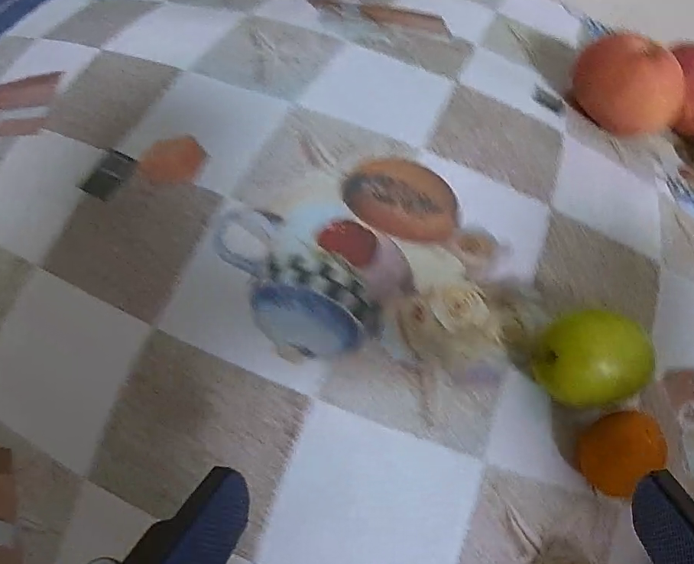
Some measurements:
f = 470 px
Tell me whether the spot at 329,397 is closer to the camera than the spot at 491,91.

Yes

Does the spot at 373,115 lie farther from the camera than the spot at 155,541?

Yes

I need to know which of the spot at 643,400 and the spot at 552,225 is farther from the camera. Reply in plain English.

the spot at 552,225

Find the real distance, not the image one, between the spot at 155,541 and the spot at 491,91. No need to be exact. Reply in plain English.

That's roughly 26 centimetres.

how far away is the spot at 487,371 from the camera in this shot
No need to be exact. Reply in plain English.

The spot at 487,371 sits about 17 centimetres away.

If you measured straight from the spot at 643,400 to the spot at 487,371 with a ruler, what would you get? No need to be exact. Reply in plain English.

I'd say 8 centimetres.

